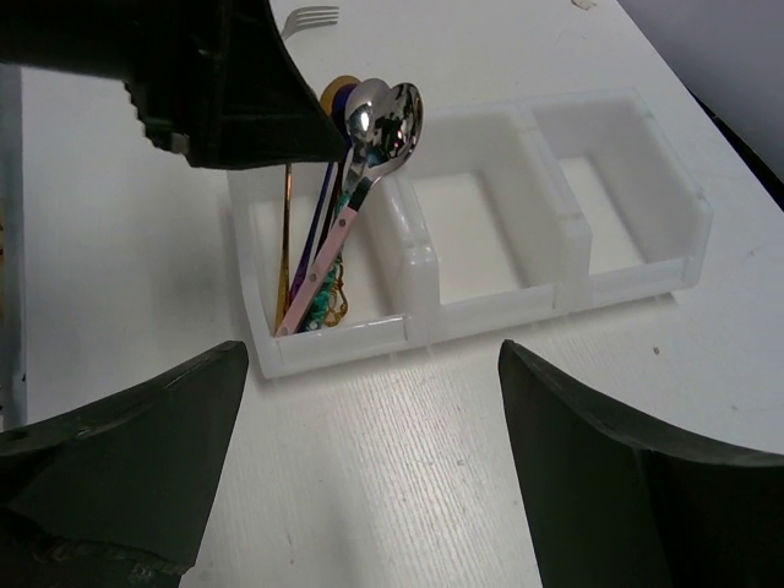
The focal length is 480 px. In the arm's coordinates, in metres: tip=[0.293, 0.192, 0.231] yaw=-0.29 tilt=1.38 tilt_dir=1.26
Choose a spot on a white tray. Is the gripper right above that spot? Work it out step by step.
White tray: pixel (537, 208)
Where the gripper would land: (348, 466)
Gap right in the picture ≈ 0.137 m
Gap up in the picture ≈ 0.190 m
Picture right, in the arm's axes = (cos(yaw), sin(yaw)) = (cos(-0.29), sin(-0.29)) = (0.958, -0.286)
Picture up, in the arm's axes = (-sin(yaw), cos(yaw)) = (0.286, 0.958)
Move = gap right × picture right + gap up × picture up = 0.137 × (0.958, -0.286) + 0.190 × (0.286, 0.958) = (0.186, 0.143) m
New position = tip + move = (0.293, 0.192) + (0.186, 0.143) = (0.479, 0.335) m
Distance to move = √(0.186² + 0.143²) = 0.235 m
Lined up (within 0.02 m)? 0.235 ≥ 0.02, so no
